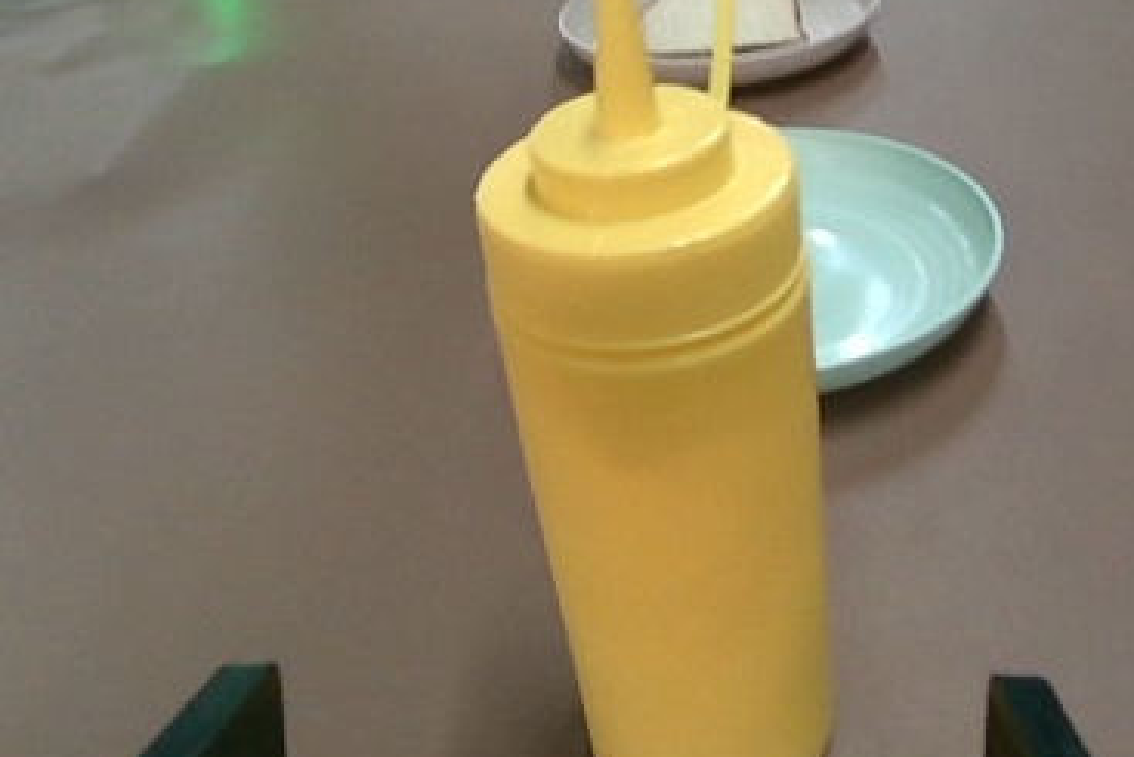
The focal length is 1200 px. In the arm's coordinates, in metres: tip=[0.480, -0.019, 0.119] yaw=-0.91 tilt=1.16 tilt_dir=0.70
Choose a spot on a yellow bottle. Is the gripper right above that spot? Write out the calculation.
Yellow bottle: at (656, 446)
Going straight down, the gripper lands: below the picture
Gap right in the picture ≈ -0.002 m
Gap up in the picture ≈ 0.064 m
Picture right, in the arm's axes = (cos(yaw), sin(yaw)) = (cos(-0.91), sin(-0.91)) = (0.614, -0.790)
Picture up, in the arm's axes = (-sin(yaw), cos(yaw)) = (0.790, 0.614)
Move = gap right · picture right + gap up · picture up = -0.002 · (0.614, -0.790) + 0.064 · (0.790, 0.614) = (0.049, 0.041) m
Target = tip + move = (0.480, -0.019) + (0.049, 0.041) = (0.529, 0.022) m
Distance to move = √(0.049² + 0.041²) = 0.064 m
Lined up (within 0.02 m)? 0.064 ≥ 0.02, so no
